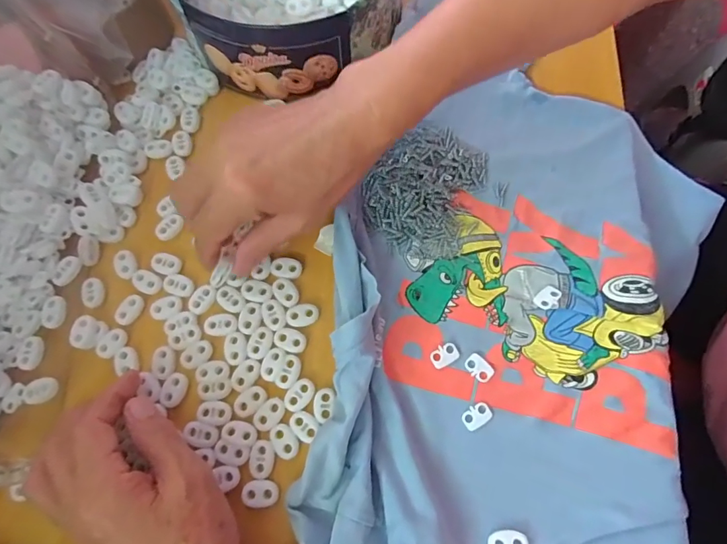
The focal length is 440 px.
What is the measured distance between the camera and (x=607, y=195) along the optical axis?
324mm

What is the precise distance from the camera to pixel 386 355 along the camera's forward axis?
0.975ft

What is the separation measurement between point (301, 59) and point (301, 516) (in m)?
0.310

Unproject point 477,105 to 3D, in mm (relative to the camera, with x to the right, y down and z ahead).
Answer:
(91, -133, 349)

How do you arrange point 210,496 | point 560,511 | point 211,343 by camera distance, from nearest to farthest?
point 210,496
point 560,511
point 211,343

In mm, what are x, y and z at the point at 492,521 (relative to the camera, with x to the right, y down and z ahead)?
(77, 150, 262)

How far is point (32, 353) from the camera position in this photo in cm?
29.7

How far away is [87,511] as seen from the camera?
22.0cm

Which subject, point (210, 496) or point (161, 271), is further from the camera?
point (161, 271)

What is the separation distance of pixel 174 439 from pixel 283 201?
0.498ft

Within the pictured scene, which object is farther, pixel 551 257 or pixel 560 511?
pixel 551 257

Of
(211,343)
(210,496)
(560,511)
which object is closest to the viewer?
(210,496)

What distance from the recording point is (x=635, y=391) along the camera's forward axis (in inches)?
11.01

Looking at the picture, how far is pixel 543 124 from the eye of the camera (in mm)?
347

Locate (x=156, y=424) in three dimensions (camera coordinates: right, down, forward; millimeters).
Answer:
(-122, 90, 260)

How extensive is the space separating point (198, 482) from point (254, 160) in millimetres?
178

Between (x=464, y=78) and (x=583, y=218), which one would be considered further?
(x=583, y=218)

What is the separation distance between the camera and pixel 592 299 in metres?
0.300

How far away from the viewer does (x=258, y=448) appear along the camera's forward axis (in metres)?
0.279

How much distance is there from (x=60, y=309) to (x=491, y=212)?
31.5 cm

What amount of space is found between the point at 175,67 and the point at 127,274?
181 mm

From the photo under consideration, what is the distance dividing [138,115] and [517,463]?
382 millimetres

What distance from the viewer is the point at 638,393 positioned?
0.916ft
